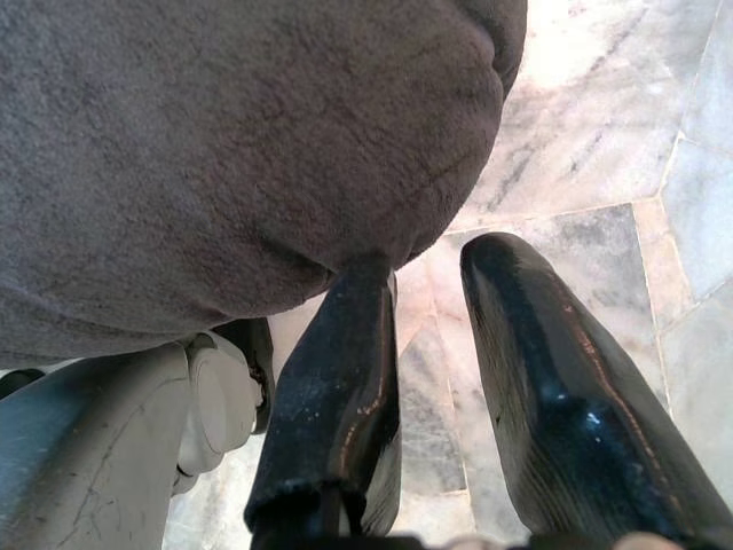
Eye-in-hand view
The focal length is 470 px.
farther from viewpoint the spot at <589, 173> vs the spot at <411, 248>: The spot at <589, 173>
depth at the spot at <418, 173>: 89 millimeters
range to the spot at <140, 446>: 195 millimeters
depth at the spot at <691, 293>: 663 millimeters
camera depth of the spot at <717, 252>: 660 millimeters
camera depth of the spot at <496, 197>: 646 millimeters
